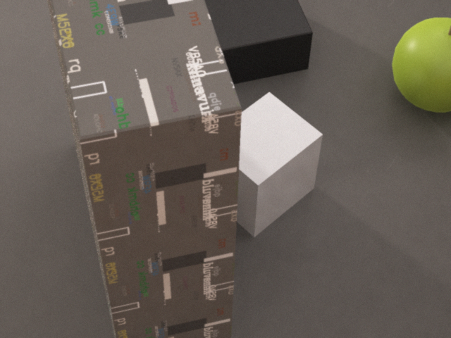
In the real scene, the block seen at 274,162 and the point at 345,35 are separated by 190 millimeters, point to point.
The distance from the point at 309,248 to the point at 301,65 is 156 millimeters.
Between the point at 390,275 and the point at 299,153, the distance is 102 millimeters.
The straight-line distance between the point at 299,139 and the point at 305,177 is 38 millimeters.
